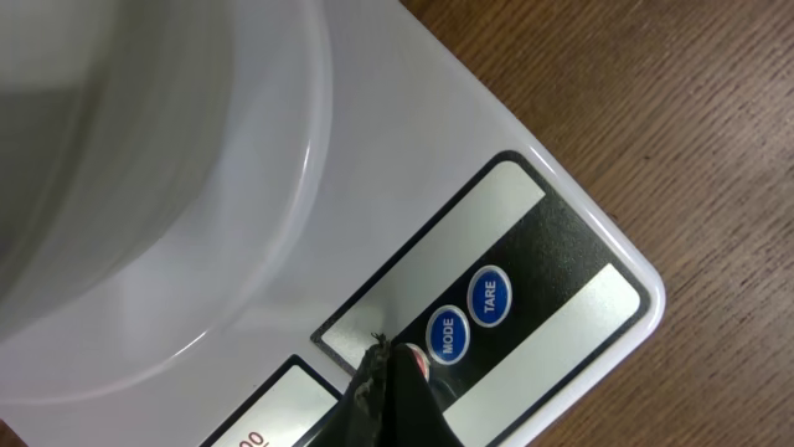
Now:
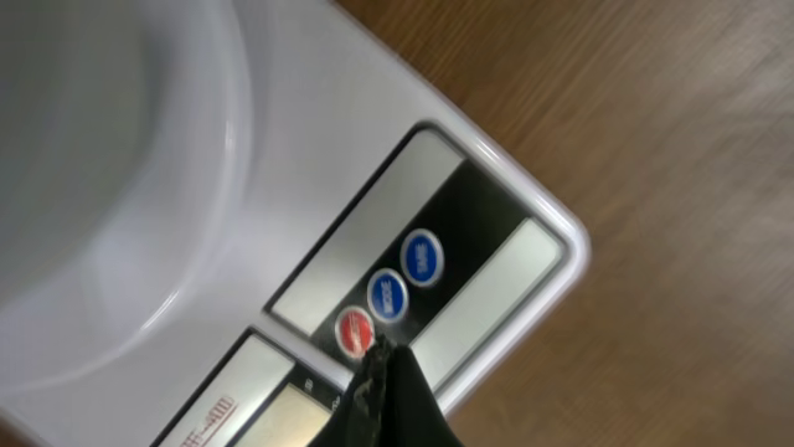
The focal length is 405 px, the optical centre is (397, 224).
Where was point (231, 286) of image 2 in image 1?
[279, 309]
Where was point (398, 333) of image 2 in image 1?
[455, 377]
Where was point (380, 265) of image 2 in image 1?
[444, 300]
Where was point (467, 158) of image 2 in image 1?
[548, 193]
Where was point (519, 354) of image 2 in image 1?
[575, 411]
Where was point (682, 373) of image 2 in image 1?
out of view
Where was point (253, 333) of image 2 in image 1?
[296, 364]
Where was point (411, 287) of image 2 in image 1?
[474, 327]
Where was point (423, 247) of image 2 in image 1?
[492, 285]
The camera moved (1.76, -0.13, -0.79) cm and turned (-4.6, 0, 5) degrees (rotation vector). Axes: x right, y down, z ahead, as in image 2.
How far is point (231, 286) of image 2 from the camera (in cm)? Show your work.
Match in image 1: (279, 309)
Lens distortion: small
Corrected for the turn = (279, 309) rotated by (4.6, 0, -5) degrees = (287, 285)
Parallax in x = 287 - 231 = 56 px
Pixels from centre = 287 - 397 = -110 px
Depth = (focal length × move right - pixels from centre × move ahead) / parallax = (405 × 1.76 - (-110) × (-0.79)) / 56 = (712.8 - 86.9) / 56 = 625.9 / 56 = 11.2 cm
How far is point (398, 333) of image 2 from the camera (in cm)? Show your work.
Match in image 1: (455, 377)
Lens distortion: small
Corrected for the turn = (455, 377) rotated by (4.6, 0, -5) degrees = (465, 335)
Parallax in x = 465 - 398 = 67 px
Pixels from centre = 465 - 397 = 68 px
Depth = (focal length × move right - pixels from centre × move ahead) / parallax = (405 × 1.76 - 68 × (-0.79)) / 67 = (712.8 - (-53.72)) / 67 = 766.52 / 67 = 11.4 cm
